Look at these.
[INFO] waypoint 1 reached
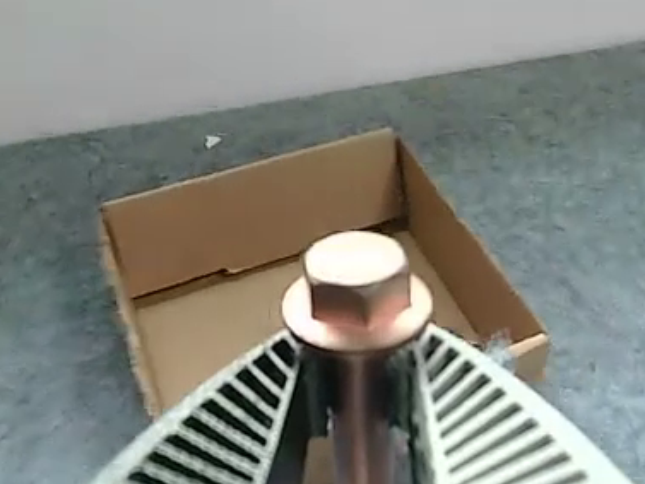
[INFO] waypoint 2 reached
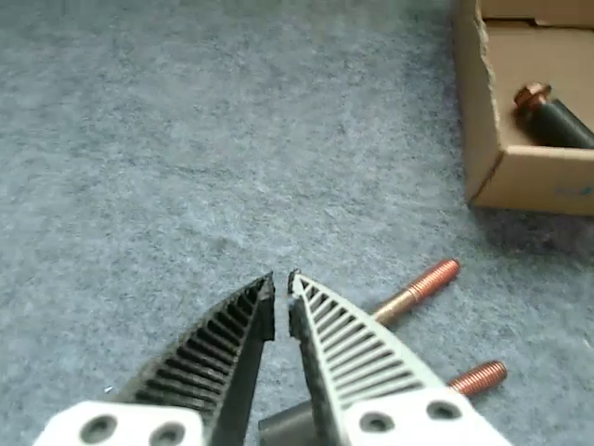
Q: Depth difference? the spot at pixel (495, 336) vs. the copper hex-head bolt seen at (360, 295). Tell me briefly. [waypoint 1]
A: Roughly 23.7cm farther from the camera.
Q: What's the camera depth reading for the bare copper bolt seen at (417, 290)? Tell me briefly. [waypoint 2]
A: The camera is 20.0cm from the bare copper bolt seen at (417, 290).
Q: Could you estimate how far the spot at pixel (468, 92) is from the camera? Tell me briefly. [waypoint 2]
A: Maybe 23.1cm.
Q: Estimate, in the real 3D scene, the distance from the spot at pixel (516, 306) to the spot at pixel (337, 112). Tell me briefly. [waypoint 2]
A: About 14.4cm.
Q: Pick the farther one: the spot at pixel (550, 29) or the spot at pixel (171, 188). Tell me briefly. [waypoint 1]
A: Farther: the spot at pixel (550, 29)
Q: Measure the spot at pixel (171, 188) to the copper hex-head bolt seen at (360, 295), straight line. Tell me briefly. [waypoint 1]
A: I'd say 27.3cm.
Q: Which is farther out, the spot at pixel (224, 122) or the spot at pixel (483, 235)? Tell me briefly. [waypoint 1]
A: The spot at pixel (224, 122) is the farther one.
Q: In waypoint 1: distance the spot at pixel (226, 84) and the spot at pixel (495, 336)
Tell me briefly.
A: Looks like 25.4cm.
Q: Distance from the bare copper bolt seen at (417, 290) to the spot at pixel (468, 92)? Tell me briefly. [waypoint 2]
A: It comes to 11.4cm.
